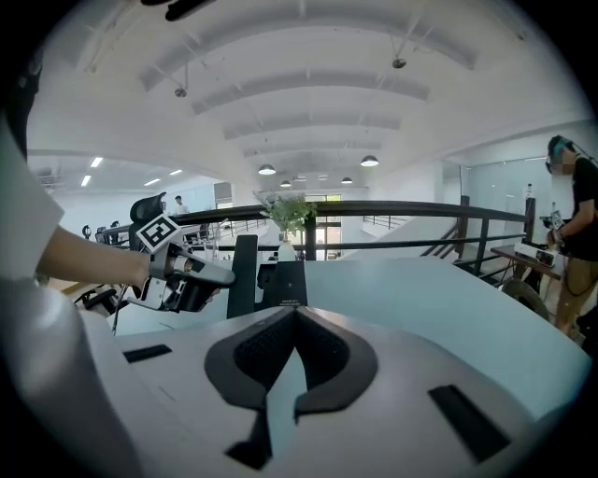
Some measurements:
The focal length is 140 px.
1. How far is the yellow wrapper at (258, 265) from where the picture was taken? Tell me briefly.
No yellow wrapper in view, so I can't say.
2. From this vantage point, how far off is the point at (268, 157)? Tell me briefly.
Somewhere near 5.45m.
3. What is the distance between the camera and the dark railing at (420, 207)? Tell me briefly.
About 0.62m.
